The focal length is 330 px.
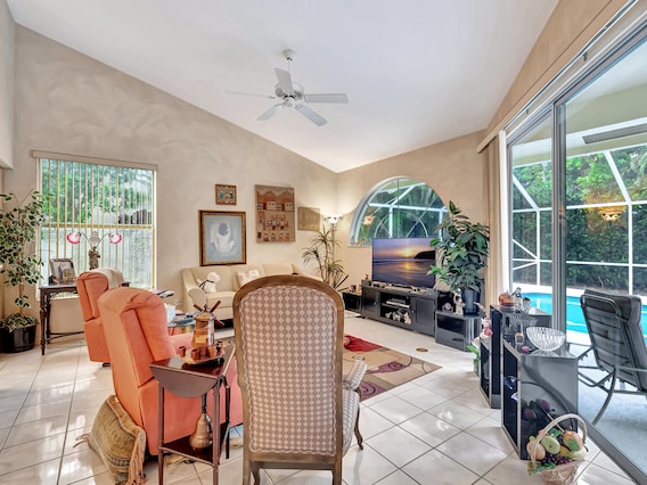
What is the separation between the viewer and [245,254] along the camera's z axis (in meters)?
6.03

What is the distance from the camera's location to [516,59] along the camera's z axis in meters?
3.00

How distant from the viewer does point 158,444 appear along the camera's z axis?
1.77m

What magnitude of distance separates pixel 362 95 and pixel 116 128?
3.62m

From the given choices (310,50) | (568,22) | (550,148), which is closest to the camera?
(568,22)

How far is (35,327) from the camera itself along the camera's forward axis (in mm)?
4266

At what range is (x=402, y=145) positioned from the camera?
5.22 metres

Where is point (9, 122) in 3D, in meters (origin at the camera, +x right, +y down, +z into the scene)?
(-3.76, -1.44, 4.05)

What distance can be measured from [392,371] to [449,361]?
2.44 feet

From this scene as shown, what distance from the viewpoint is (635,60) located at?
5.96 feet

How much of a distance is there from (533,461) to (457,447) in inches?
17.9

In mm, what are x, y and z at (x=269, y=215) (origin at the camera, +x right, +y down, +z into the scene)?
(-1018, -508, 6279)

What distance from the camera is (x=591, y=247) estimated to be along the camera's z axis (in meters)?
2.19

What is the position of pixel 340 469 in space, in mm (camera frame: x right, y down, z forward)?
(79, 1046, 1507)

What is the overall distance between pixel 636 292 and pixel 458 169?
3112 mm

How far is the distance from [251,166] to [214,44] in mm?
2483

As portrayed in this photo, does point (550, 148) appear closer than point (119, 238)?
Yes

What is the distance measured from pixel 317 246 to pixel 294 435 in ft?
17.8

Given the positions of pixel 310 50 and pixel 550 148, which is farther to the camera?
pixel 310 50

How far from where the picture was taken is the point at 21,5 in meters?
3.91

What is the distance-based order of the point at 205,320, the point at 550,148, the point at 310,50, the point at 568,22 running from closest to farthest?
the point at 205,320, the point at 568,22, the point at 550,148, the point at 310,50

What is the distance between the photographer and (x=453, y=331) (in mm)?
4050

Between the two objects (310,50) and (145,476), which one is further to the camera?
(310,50)
